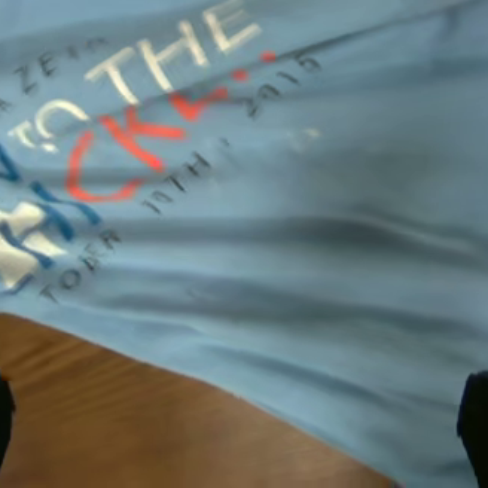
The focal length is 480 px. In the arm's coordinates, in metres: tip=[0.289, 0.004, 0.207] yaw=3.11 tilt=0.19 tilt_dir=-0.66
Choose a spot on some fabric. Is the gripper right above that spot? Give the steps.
Fabric: at (320, 173)
Spot straight below the gripper: (292, 168)
Error right in the image ≈ 0.017 m
Error up in the image ≈ -0.002 m
Image right, in the arm's axes = (cos(yaw), sin(yaw)) = (cos(3.11), sin(3.11)) = (-1.000, 0.032)
Image up, in the arm's axes = (-sin(yaw), cos(yaw)) = (-0.032, -1.000)
Move = error right · image right + error up · image up = 0.017 · (-1.000, 0.032) + (-0.002) · (-0.032, -1.000) = (-0.017, 0.003) m
Target = tip + move = (0.289, 0.004) + (-0.017, 0.003) = (0.272, 0.007) m
Length of the move = √((-0.017)² + 0.003²) = 0.017 m
Lined up (within 0.02 m)? 0.017 < 0.02, so yes
